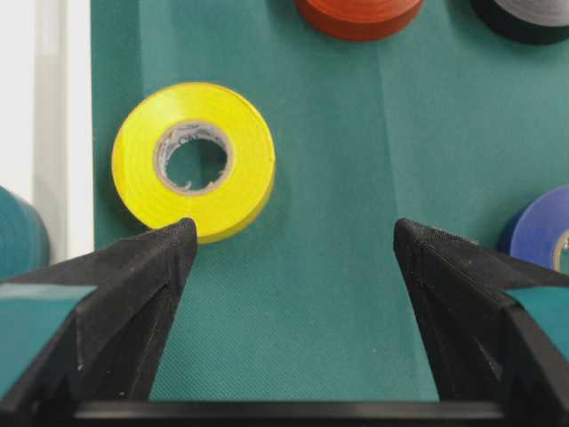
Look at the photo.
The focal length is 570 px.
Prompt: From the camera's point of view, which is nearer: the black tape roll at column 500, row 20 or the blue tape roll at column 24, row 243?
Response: blue tape roll

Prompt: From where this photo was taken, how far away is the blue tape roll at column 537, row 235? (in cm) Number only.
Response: 24.8

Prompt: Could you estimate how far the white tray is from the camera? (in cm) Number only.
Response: 27.2

